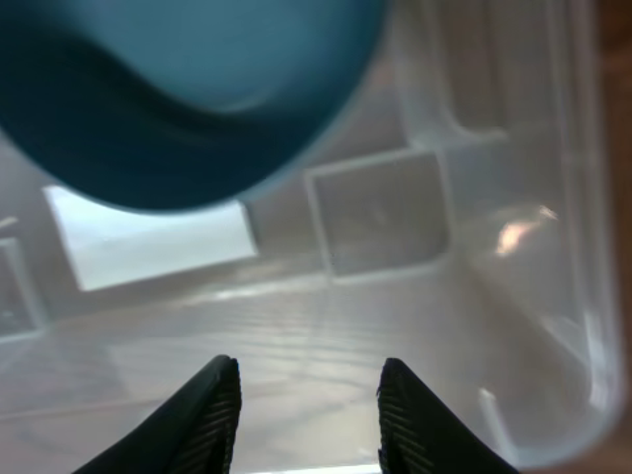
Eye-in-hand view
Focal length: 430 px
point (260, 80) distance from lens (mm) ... 200
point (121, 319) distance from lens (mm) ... 287
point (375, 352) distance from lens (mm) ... 271
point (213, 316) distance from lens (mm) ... 278
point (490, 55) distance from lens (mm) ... 220
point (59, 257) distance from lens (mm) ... 280
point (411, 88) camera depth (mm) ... 229
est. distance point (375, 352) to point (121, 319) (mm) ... 172
